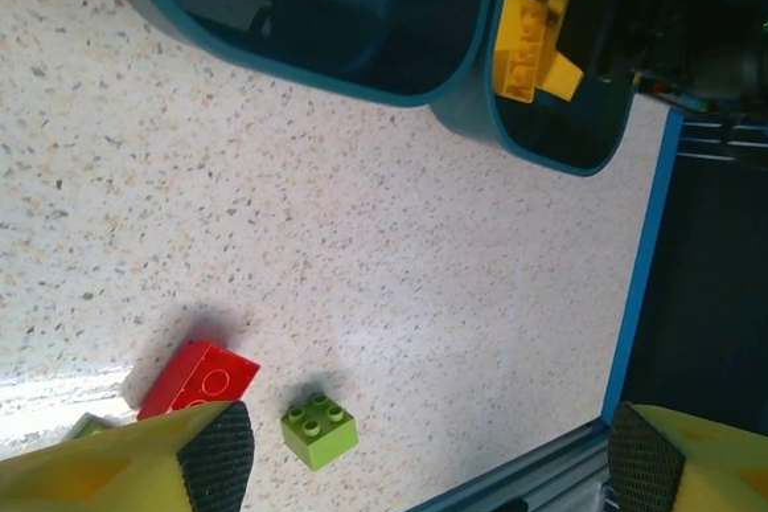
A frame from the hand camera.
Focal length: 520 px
Query: In the image, which direction should the green brick near (319,429) be nudged to increase its distance from the red brick near (198,377), left or right?
Result: Right.
Query: Is it wrong to say that the green brick near (319,429) sits left of the red brick near (198,377) from the camera's point of view?
Result: Yes.
